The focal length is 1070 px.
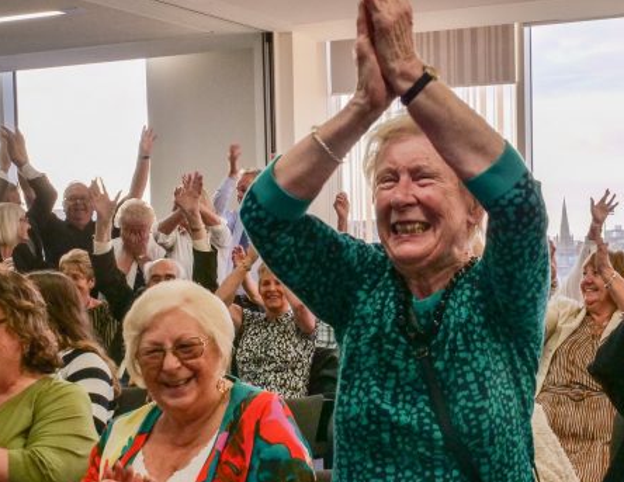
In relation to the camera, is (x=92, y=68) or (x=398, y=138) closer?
(x=398, y=138)

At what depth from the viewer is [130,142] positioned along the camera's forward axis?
9541 mm

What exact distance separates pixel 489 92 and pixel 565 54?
0.75 meters

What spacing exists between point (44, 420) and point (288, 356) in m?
2.50

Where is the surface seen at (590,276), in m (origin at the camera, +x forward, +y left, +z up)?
(4.80, -1.25, -0.16)

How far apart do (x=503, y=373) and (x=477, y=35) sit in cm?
826

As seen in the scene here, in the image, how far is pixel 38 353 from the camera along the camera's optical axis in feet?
9.32

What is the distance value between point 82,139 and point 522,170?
8128mm

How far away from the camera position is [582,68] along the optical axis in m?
9.32

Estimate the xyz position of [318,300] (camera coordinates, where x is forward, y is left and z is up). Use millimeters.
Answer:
(1518, -9, -84)

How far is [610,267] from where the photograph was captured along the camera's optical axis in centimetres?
482

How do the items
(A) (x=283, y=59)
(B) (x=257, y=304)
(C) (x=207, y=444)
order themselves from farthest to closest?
(A) (x=283, y=59), (B) (x=257, y=304), (C) (x=207, y=444)

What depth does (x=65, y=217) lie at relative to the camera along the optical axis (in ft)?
23.2

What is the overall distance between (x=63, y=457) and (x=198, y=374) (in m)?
0.56

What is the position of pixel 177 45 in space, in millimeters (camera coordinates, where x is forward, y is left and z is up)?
(9132, 1141, 1661)

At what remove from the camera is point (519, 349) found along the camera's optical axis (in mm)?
1407

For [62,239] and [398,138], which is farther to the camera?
[62,239]

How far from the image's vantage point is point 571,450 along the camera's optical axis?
422 cm

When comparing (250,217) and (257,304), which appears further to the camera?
(257,304)

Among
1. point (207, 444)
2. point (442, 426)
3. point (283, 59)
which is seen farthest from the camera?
point (283, 59)

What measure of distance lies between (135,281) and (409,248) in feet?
15.5

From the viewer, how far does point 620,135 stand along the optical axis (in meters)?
9.20

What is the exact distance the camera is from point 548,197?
9.46m
